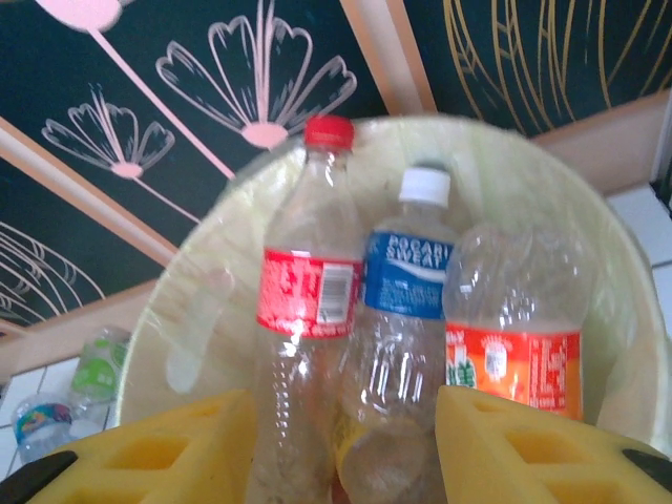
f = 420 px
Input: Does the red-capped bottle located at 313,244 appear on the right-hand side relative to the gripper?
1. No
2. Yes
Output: 1
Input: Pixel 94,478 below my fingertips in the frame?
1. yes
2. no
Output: 1
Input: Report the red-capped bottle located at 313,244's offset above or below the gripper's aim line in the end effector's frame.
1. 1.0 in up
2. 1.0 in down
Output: 2
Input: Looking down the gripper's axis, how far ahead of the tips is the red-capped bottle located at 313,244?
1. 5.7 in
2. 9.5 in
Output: 1
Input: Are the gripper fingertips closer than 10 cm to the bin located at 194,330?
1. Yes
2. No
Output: 2
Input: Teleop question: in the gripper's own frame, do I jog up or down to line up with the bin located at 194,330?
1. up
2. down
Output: 2
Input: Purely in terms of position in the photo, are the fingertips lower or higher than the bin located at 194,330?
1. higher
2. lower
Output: 2
